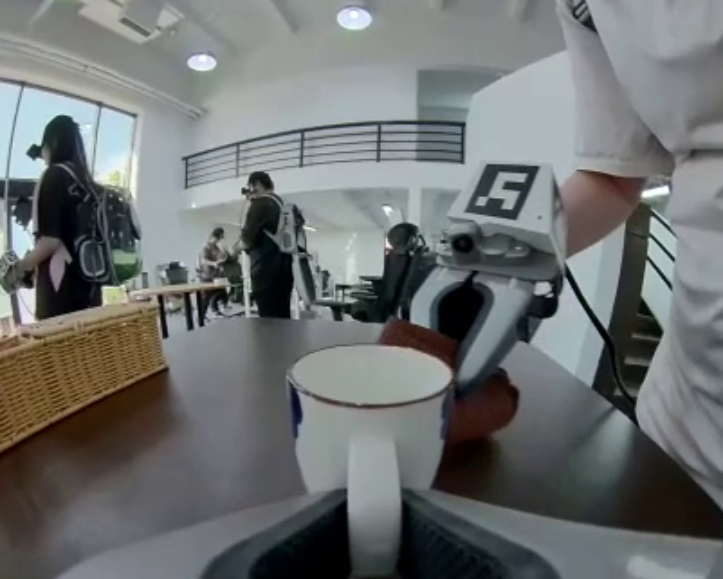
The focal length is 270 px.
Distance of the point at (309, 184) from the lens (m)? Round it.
5.00 meters
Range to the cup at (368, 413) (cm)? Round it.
10 centimeters
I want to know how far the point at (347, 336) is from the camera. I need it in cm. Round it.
57 centimeters
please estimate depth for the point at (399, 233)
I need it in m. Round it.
1.76 meters
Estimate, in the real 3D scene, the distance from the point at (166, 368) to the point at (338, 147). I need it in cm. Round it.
525 centimeters
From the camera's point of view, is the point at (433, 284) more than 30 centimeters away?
No
